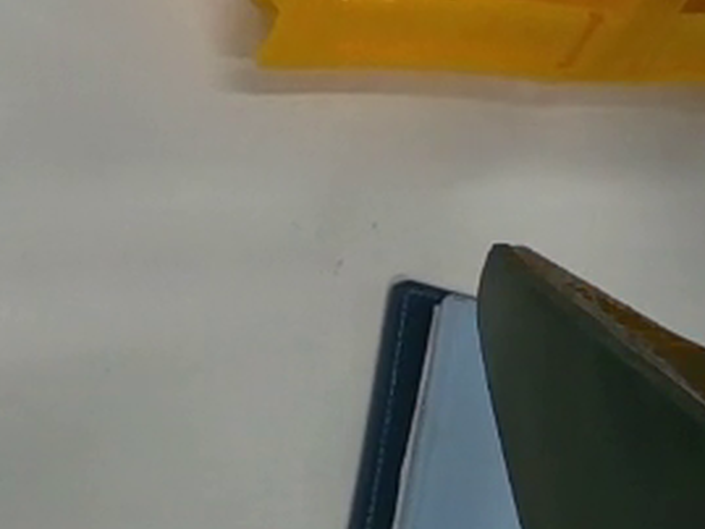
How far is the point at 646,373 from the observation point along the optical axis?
0.101 metres

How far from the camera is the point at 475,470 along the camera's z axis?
0.373 meters

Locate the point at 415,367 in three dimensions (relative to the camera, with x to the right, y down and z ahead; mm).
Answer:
(18, 31, 364)

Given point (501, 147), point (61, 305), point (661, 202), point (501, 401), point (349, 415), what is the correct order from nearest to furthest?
1. point (501, 401)
2. point (61, 305)
3. point (349, 415)
4. point (501, 147)
5. point (661, 202)

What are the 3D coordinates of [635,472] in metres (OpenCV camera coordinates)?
(0.023, 0.017, 0.100)

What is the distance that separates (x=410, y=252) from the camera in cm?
37.1

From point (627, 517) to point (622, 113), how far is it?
0.335 meters

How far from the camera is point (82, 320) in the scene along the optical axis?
12.27 inches

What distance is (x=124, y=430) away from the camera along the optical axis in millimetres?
318

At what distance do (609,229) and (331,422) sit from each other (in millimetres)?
130

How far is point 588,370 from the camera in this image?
0.110 m

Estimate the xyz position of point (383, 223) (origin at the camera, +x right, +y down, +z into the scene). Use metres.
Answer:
(0.009, -0.014, 0.365)

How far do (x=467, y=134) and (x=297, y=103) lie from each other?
0.065 meters

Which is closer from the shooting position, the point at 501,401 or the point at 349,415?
the point at 501,401

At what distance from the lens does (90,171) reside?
313mm

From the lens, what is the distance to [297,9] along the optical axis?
30.3 cm

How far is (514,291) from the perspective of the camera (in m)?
0.136

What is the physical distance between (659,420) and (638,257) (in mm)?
337

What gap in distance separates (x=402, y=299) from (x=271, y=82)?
79 millimetres

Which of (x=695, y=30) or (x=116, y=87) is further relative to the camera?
(x=695, y=30)

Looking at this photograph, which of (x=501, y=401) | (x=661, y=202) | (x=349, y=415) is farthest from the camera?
(x=661, y=202)

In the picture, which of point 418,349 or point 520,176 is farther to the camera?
point 520,176

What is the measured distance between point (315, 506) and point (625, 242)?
0.151 metres
